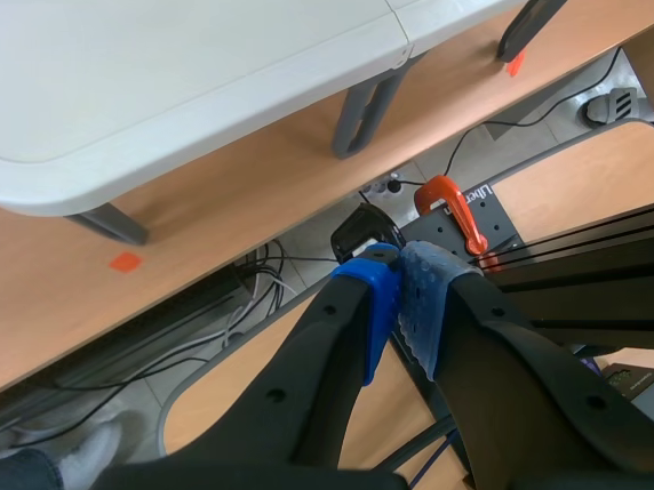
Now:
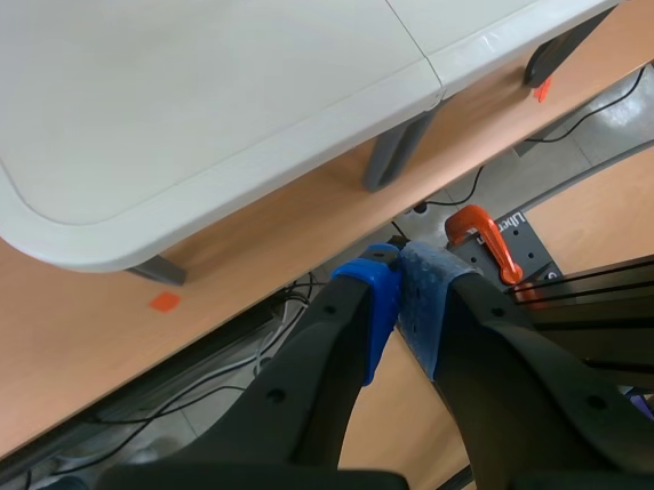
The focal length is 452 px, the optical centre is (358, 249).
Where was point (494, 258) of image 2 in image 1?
[460, 229]
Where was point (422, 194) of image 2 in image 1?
[391, 164]
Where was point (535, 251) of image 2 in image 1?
[501, 224]
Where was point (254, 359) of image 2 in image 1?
[223, 333]
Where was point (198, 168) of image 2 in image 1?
[154, 112]
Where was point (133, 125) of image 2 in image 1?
[85, 63]
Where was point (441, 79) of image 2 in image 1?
[408, 35]
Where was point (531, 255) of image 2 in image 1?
[496, 227]
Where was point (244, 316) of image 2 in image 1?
[209, 284]
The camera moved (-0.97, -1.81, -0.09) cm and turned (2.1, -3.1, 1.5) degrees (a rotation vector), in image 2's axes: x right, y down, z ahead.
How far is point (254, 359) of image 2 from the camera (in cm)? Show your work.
Same point in image 1: (223, 333)
Lens distortion: small
With the camera's turn undone = (223, 333) rotated by (-2.1, 3.1, -1.5) degrees = (251, 352)
Parallax in y = 352 - 359 = -7 px, too small to triangulate
Estimated depth ~ 111.2 cm
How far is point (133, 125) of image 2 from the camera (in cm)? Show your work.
Same point in image 1: (85, 63)
Lens distortion: small
With the camera's turn undone = (85, 63) rotated by (-2.1, 3.1, -1.5) degrees = (116, 94)
Parallax in y = 94 - 125 = -31 px
Pixels from centre = 94 - 249 = -155 px
Depth = (focal length * move down - pixels from centre * move ahead) / parallax = (452 * (-1.81) - (-155) * (-0.09)) / (-31) = (-818.12 - 13.95) / (-31) = -832.07 / (-31) = 26.8 cm
